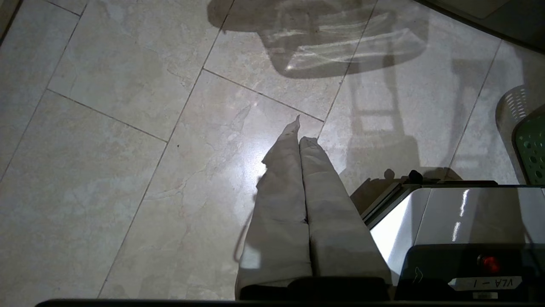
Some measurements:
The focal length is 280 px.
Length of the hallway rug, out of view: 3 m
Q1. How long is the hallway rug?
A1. The hallway rug is 3 m long.

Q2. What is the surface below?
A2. A pale tiled floor

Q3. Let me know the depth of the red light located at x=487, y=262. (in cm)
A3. About 44.1 cm.

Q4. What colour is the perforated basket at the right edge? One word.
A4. Green

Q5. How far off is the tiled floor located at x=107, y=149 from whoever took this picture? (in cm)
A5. Close to 69.8 cm.

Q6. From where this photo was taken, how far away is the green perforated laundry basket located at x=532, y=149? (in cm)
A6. The camera is 65.1 cm from the green perforated laundry basket located at x=532, y=149.

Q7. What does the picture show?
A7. A downward view past two cloth-covered gripper fingers, with a perforated basket at the right edge and dark equipment in the lower right corner.

